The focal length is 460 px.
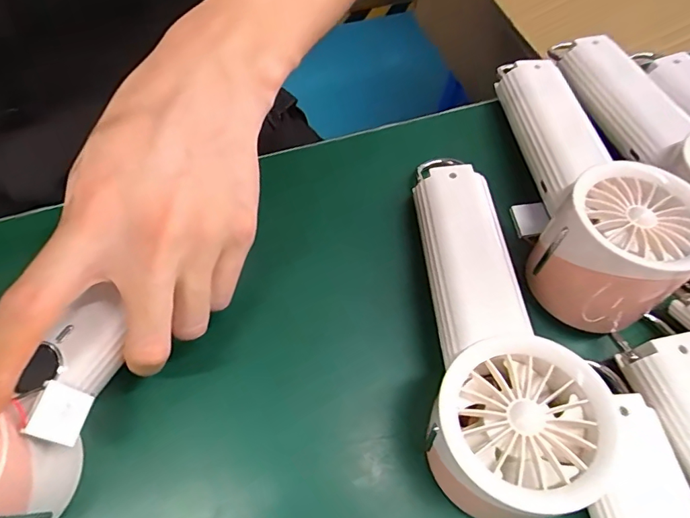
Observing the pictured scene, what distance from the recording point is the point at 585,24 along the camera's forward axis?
1.967 ft

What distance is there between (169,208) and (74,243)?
0.04 metres

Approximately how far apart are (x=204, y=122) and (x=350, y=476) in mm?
248

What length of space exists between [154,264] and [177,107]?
65mm

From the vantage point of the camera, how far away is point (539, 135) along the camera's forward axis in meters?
0.26

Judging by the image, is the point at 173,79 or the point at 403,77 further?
the point at 403,77

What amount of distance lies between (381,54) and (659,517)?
1402 mm

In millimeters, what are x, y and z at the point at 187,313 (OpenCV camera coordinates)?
(-68, 23, 194)

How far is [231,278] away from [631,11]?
53.4 centimetres

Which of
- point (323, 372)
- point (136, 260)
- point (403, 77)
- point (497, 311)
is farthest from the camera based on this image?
point (403, 77)

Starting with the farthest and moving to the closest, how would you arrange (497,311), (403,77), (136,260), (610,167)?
(403,77), (610,167), (497,311), (136,260)

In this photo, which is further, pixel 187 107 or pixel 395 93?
pixel 395 93

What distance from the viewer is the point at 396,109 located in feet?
4.47

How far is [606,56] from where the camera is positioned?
1.019ft

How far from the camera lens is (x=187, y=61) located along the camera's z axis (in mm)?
192

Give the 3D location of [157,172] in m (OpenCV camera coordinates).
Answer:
(-0.074, -0.034, 0.179)

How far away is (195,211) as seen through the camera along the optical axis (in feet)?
0.61

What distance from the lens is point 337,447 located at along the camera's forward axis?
0.34m

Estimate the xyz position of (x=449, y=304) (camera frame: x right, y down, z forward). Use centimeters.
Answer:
(4.8, 2.1, 21.0)

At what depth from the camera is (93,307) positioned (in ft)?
0.63

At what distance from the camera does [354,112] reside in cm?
150.0

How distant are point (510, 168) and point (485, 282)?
117 millimetres

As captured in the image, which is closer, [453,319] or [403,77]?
[453,319]
